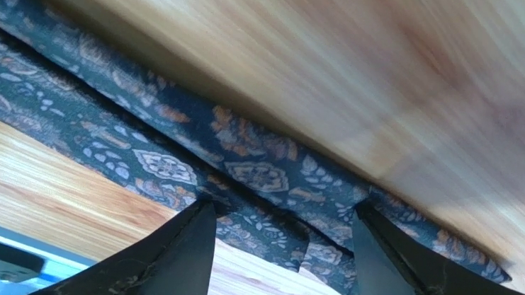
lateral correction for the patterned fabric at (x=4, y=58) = left
